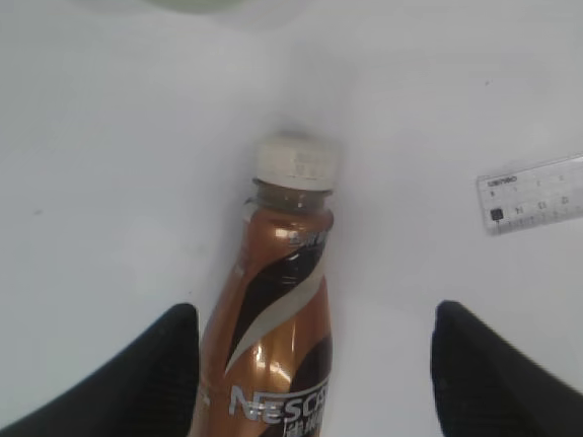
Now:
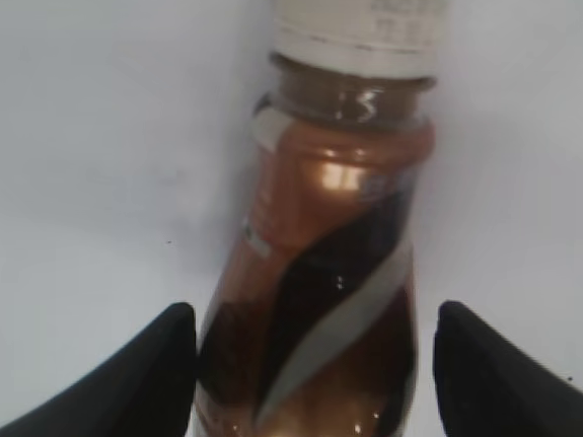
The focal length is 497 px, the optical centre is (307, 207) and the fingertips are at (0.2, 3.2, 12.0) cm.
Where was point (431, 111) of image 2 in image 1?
[331, 206]
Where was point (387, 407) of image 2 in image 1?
[310, 365]
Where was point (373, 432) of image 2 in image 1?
[302, 379]
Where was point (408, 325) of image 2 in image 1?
[322, 319]
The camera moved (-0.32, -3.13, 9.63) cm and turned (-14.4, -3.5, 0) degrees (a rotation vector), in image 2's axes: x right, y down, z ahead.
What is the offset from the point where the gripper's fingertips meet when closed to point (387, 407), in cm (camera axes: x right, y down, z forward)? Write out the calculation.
Same point in image 1: (310, 365)
Lens distortion: small
Without the rotation = (310, 365) rotated by (14.4, 3.5, 0) degrees = (340, 235)
Shift in y = 235 − 407 = -172 px
Pixels from centre = 235 − 207 = 28 px
Depth = (focal length × move down − pixels from centre × move ahead) / shift = (497 × (-3.13) − 28 × 9.63) / (-172) = (-1555.61 − 269.64) / (-172) = -1825.25 / (-172) = 10.6 cm
Right of the camera = (x − centre x) × depth / focal length = (387 − 307) × 10.6 / 497 = 1.7 cm
Down from the camera = (y − centre y) × depth / focal length = (407 − 207) × 10.6 / 497 = 4.3 cm
From the fingertips = (right, down, depth) − fingertips = (1.7, 4.3, 10.6) − (0.2, 3.2, 12.0) = (1.5, 1.1, -1.4) cm
Would the fingertips close on that exact spot? yes
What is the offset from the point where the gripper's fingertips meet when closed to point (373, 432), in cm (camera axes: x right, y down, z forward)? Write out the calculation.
Same point in image 1: (302, 379)
Lens distortion: small
Without the rotation = (302, 379) rotated by (14.4, 3.5, 0) degrees = (332, 248)
Shift in y = 248 − 432 = -184 px
Pixels from centre = 248 − 207 = 41 px
Depth = (focal length × move down − pixels from centre × move ahead) / shift = (497 × (-3.13) − 41 × 9.63) / (-184) = (-1555.61 − 394.83) / (-184) = -1950.44 / (-184) = 10.6 cm
Right of the camera = (x − centre x) × depth / focal length = (373 − 307) × 10.6 / 497 = 1.4 cm
Down from the camera = (y − centre y) × depth / focal length = (432 − 207) × 10.6 / 497 = 4.8 cm
From the fingertips = (right, down, depth) − fingertips = (1.4, 4.8, 10.6) − (0.2, 3.2, 12.0) = (1.2, 1.6, -1.4) cm
Would the fingertips close on that exact spot? maybe
